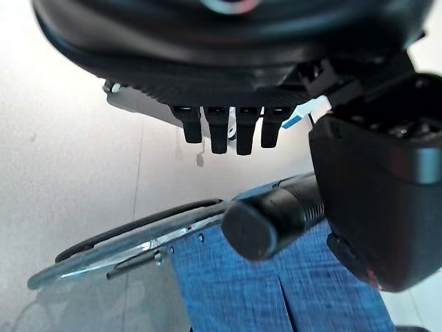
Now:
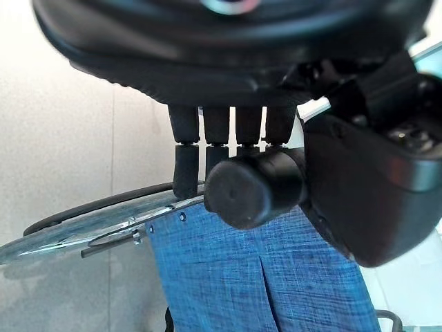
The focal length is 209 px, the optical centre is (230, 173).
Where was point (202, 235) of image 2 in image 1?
[220, 255]
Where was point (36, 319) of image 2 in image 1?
out of view
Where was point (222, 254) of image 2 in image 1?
[241, 274]
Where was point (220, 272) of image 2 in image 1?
[241, 292]
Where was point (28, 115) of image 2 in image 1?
[67, 147]
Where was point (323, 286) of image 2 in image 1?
[342, 305]
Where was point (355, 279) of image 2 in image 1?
[372, 297]
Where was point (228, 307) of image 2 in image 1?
[250, 327]
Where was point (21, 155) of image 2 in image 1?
[59, 182]
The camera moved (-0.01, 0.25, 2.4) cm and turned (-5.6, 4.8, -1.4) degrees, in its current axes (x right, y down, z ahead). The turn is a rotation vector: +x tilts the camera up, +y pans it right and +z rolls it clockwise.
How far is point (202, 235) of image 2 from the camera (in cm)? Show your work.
In image 1: (220, 255)
Lens distortion: small
Corrected for the turn = (220, 255) rotated by (5.6, -4.8, 1.4) degrees = (201, 232)
Disparity in y = 232 - 235 = -3 px, too small to triangulate
Depth ~ 32.3 cm
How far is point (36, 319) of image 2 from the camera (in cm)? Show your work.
In image 1: out of view, so can't triangulate
Depth ~ 47.3 cm
